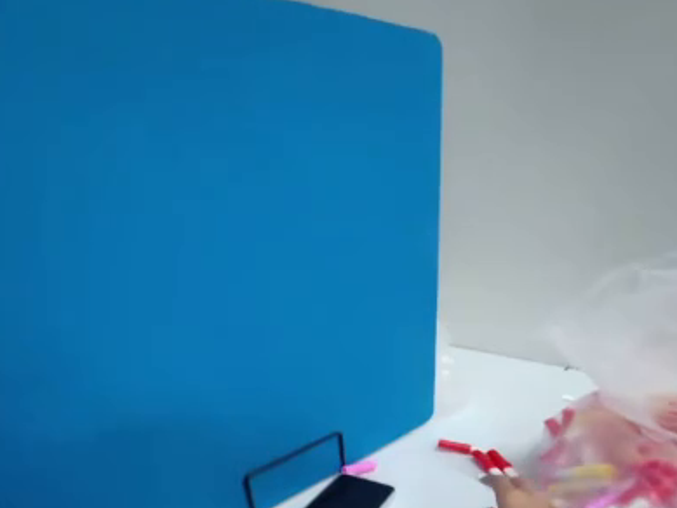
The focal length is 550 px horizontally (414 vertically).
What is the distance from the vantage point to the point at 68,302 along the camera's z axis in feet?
1.321

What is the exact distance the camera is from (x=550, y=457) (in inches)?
21.95

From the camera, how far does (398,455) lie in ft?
2.166

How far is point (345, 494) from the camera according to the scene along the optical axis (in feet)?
1.869

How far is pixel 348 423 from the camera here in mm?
626

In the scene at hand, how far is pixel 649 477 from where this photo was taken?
41.1 cm
